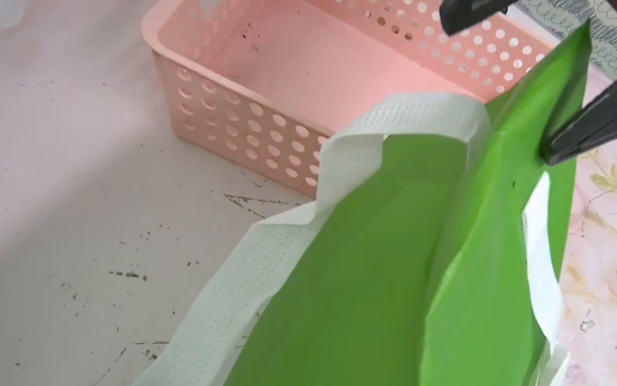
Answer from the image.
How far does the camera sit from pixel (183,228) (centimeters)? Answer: 33.0 cm
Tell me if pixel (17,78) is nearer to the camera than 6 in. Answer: no
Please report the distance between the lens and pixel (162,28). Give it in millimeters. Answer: 304 mm
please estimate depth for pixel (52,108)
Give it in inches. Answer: 14.2 in
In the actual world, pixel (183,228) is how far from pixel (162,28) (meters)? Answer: 0.115 m
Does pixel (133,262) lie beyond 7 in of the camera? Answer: yes
